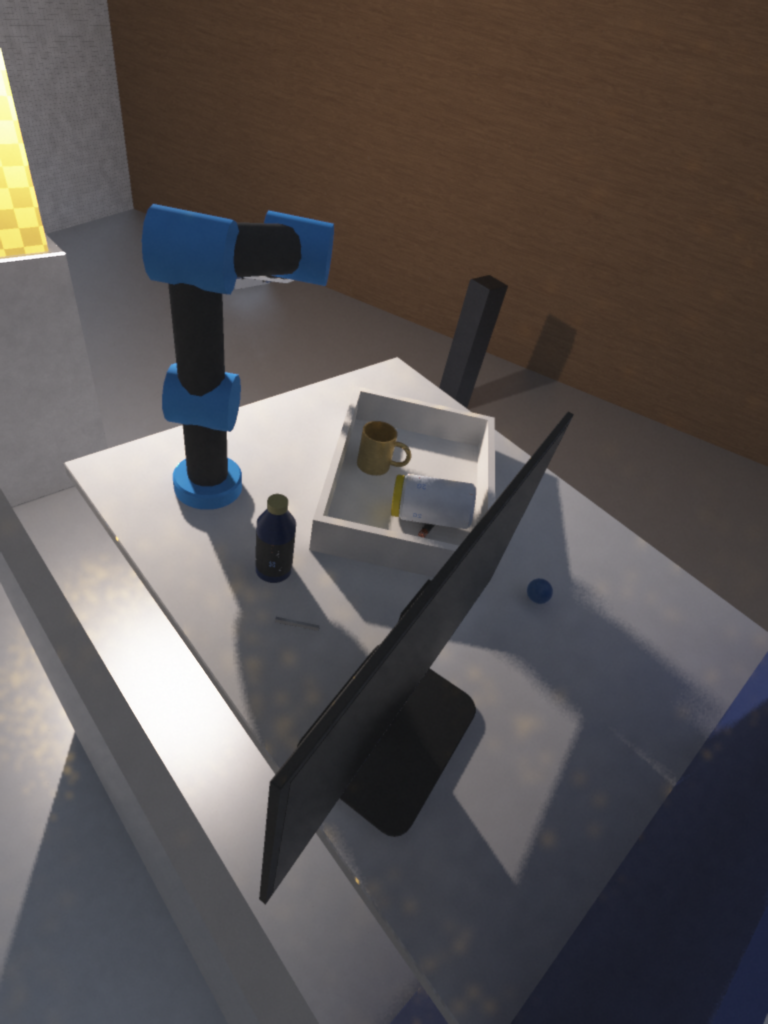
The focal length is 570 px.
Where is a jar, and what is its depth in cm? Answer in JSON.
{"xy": [434, 501], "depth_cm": 96.8}
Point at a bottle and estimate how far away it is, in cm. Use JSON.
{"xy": [275, 540], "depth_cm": 82.2}
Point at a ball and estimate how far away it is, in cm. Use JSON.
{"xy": [539, 591], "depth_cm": 93.1}
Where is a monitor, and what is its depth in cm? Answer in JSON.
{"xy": [381, 690], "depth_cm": 45.5}
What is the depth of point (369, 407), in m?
1.202
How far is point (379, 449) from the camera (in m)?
1.062
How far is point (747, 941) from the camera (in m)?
0.332
